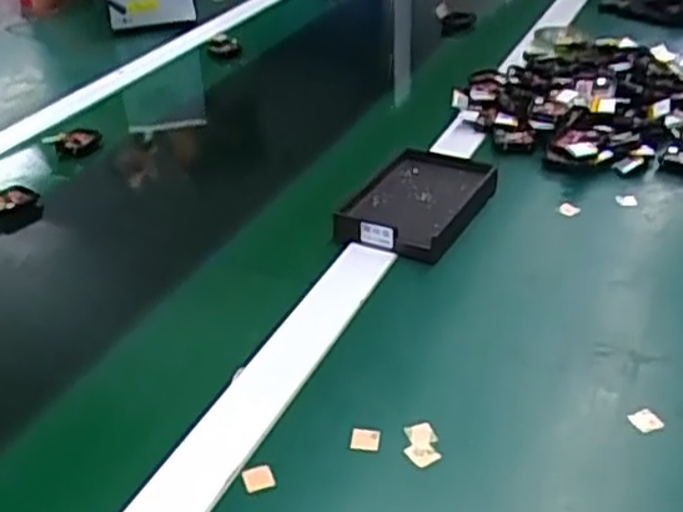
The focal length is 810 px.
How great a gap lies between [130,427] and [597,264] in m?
0.36

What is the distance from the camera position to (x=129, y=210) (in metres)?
1.56

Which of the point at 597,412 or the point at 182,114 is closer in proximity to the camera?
the point at 597,412

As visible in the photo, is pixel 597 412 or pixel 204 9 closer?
pixel 597 412

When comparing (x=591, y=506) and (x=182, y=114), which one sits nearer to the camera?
(x=591, y=506)

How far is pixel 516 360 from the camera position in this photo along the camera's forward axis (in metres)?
0.53

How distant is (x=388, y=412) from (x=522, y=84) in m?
0.49

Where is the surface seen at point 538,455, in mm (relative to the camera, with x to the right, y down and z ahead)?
(111, 113, 465)

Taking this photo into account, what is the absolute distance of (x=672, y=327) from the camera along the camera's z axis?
1.857 feet

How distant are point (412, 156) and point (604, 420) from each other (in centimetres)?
32.4

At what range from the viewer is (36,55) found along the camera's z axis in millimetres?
1302

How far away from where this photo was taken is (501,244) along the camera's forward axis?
2.074 feet

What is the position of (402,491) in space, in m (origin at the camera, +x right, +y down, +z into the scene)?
(0.033, 0.127, 0.439)

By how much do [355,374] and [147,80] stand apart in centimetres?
74.4

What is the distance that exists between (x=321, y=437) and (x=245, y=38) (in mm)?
1206

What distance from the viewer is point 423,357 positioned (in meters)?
0.53

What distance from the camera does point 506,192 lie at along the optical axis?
693 millimetres

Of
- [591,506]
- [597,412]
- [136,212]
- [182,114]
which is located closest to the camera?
[591,506]

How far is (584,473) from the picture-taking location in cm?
45.2

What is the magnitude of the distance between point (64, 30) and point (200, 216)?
1.704ft

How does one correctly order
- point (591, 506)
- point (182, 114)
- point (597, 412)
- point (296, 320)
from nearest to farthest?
point (591, 506) < point (597, 412) < point (296, 320) < point (182, 114)

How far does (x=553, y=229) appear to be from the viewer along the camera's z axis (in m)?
0.67

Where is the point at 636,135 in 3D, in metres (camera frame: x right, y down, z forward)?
(0.274, -0.112, 0.769)
